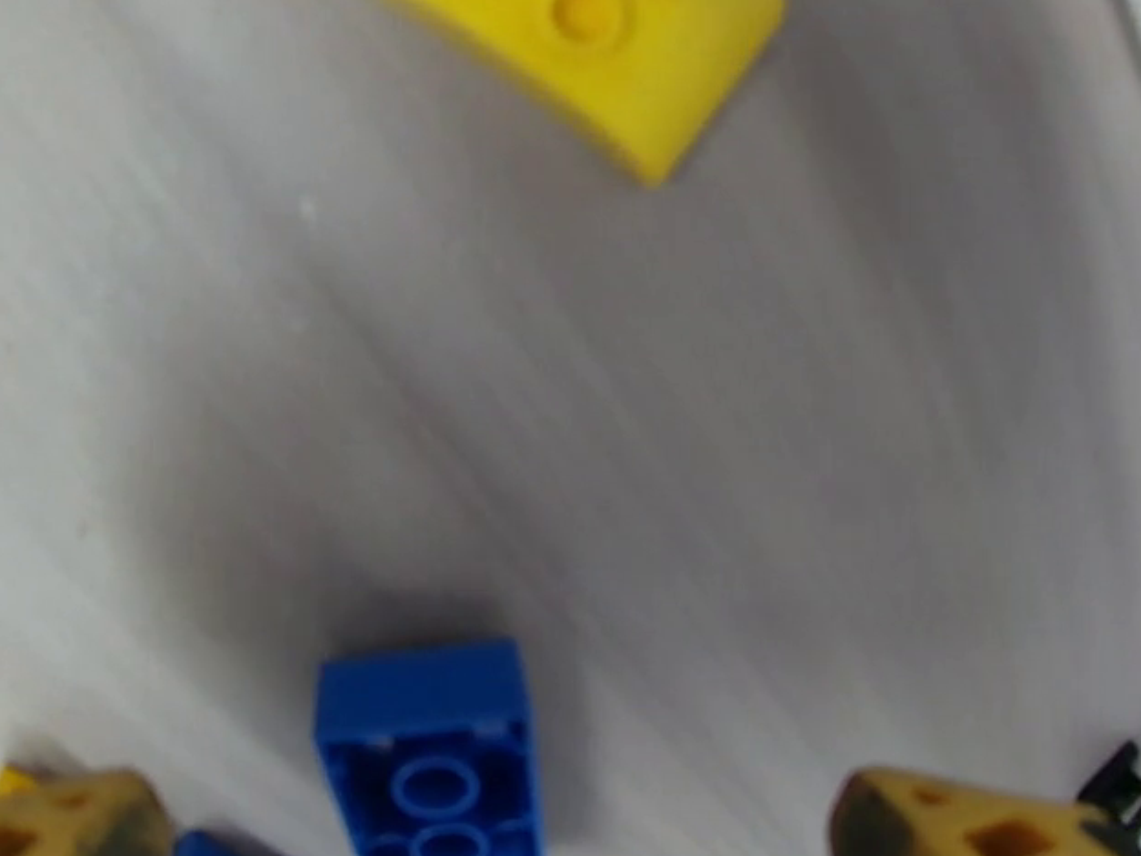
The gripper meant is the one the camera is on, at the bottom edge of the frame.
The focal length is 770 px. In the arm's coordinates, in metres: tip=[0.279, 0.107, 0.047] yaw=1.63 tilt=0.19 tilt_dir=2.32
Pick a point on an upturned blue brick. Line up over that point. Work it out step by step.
Upturned blue brick: pixel (431, 794)
Where the gripper would land: (505, 745)
Offset right in the image ≈ -0.012 m
Offset up in the image ≈ -0.012 m
Image right, in the arm's axes = (cos(yaw), sin(yaw)) = (cos(1.63), sin(1.63)) = (-0.059, 0.998)
Image up, in the arm's axes = (-sin(yaw), cos(yaw)) = (-0.998, -0.059)
Move = offset right × image right + offset up × image up = -0.012 × (-0.059, 0.998) + (-0.012) × (-0.998, -0.059) = (0.013, -0.011) m
New position = tip + move = (0.279, 0.107) + (0.013, -0.011) = (0.292, 0.096) m
Distance to move = √(0.013² + (-0.011)²) = 0.017 m
Lined up already (within 0.02 m)? 0.017 < 0.02, so yes
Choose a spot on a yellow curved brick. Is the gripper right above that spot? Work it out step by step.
Yellow curved brick: pixel (532, 0)
Where the gripper would land: (505, 745)
Offset right in the image ≈ 0.004 m
Offset up in the image ≈ 0.098 m
Image right, in the arm's axes = (cos(yaw), sin(yaw)) = (cos(1.63), sin(1.63)) = (-0.059, 0.998)
Image up, in the arm's axes = (-sin(yaw), cos(yaw)) = (-0.998, -0.059)
Move = offset right × image right + offset up × image up = 0.004 × (-0.059, 0.998) + 0.098 × (-0.998, -0.059) = (-0.098, -0.002) m
New position = tip + move = (0.279, 0.107) + (-0.098, -0.002) = (0.181, 0.105) m
Distance to move = √((-0.098)² + (-0.002)²) = 0.098 m
Lined up (within 0.02 m)? 0.098 ≥ 0.02, so no
